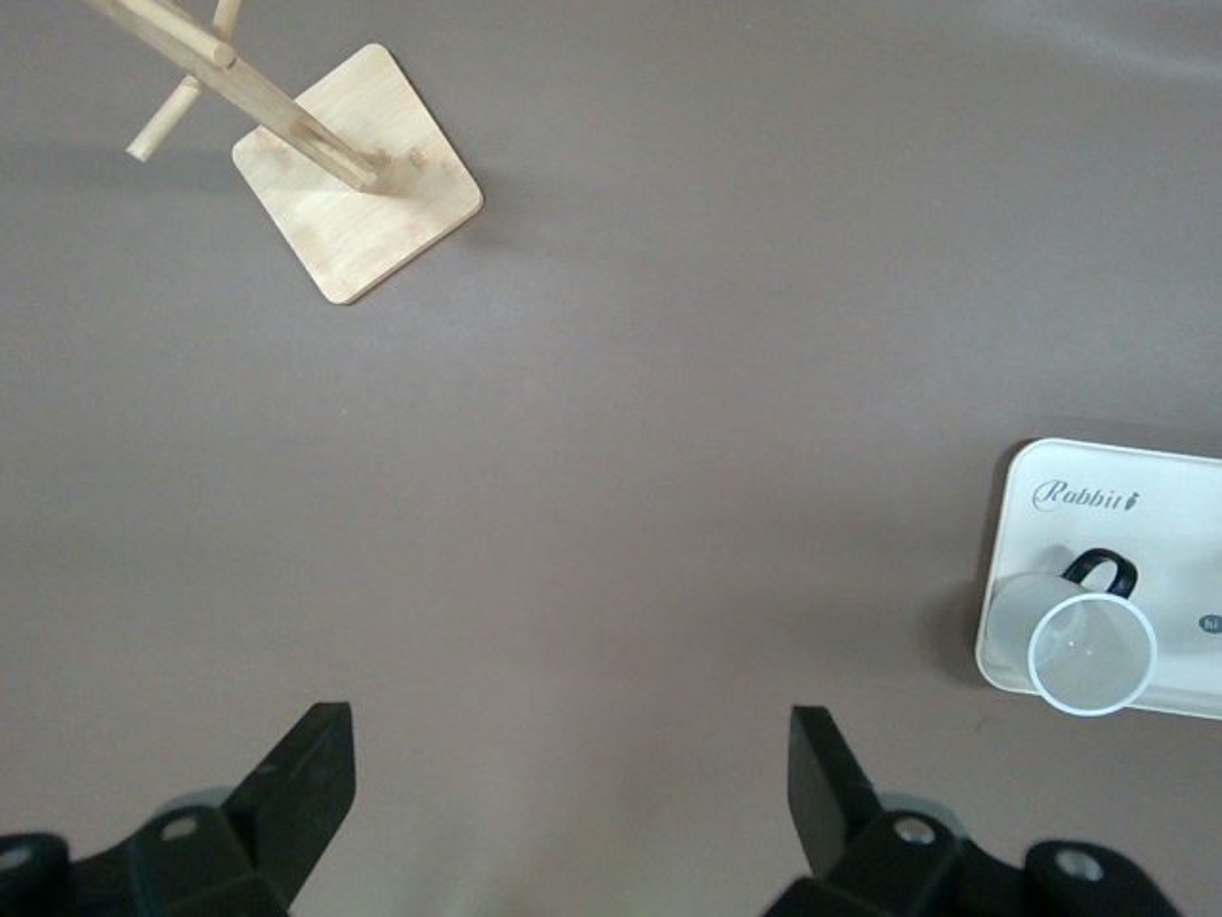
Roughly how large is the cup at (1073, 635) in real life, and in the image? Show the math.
Physical size ≈ 10.9 cm
Endpoints: (1052, 575), (1101, 714)
Apparent size = √((1101 − 1052)² + (714 − 575)²) = 147 px
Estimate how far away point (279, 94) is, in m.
0.46
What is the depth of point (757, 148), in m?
0.61
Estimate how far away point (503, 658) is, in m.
0.66
